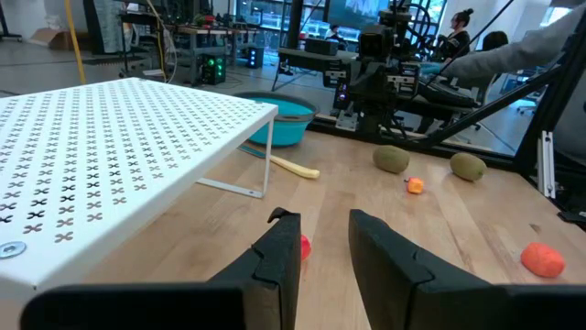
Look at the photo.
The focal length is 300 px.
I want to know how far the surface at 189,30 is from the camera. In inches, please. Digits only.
165.9
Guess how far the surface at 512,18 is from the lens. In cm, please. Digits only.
422.6
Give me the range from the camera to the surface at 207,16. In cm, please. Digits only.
448.2
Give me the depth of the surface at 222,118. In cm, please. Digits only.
30.3
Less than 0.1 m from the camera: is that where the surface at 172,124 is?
No
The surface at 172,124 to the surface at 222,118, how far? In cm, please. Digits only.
5.2
